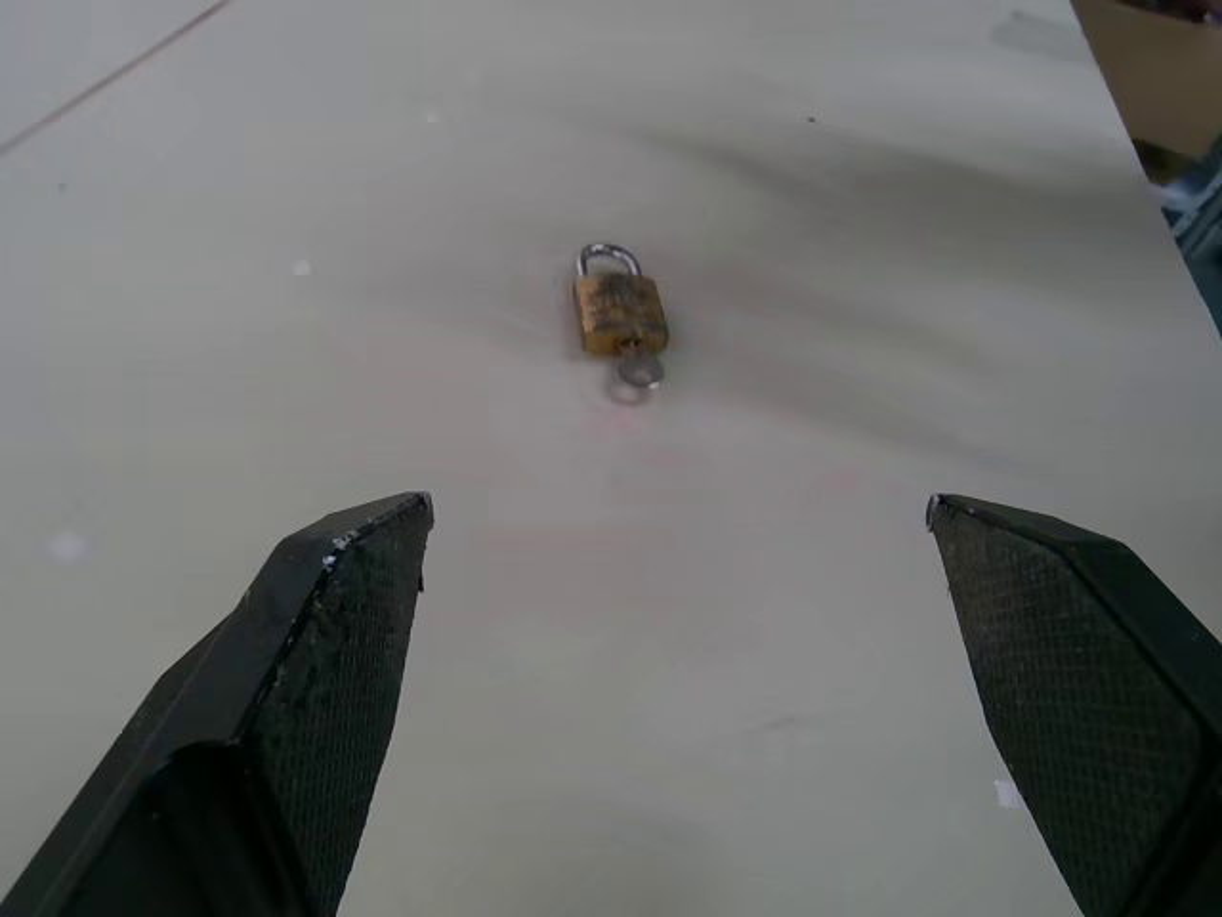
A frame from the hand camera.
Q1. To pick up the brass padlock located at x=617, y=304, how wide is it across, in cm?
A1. Around 2.2 centimetres

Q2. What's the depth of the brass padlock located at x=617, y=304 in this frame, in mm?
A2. Around 199 millimetres

